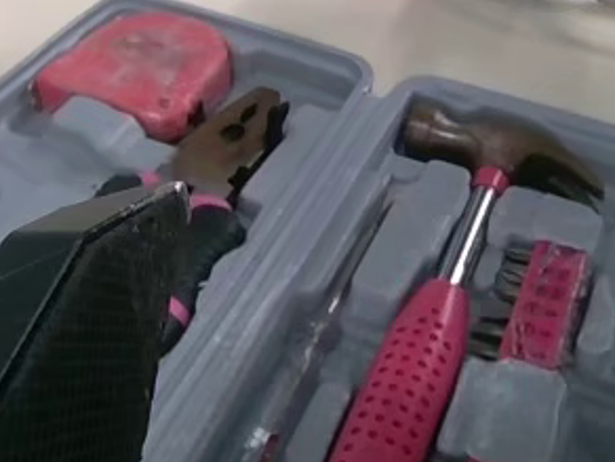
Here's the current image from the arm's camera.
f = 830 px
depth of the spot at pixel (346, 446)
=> 21.3 centimeters
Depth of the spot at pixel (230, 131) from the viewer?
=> 29.0 centimeters
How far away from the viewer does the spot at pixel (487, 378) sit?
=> 22.5 centimeters
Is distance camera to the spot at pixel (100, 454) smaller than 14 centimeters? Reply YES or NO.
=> YES
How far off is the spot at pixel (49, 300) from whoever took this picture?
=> 7.0 centimeters
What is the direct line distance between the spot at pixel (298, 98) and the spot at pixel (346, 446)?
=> 14.3 centimeters
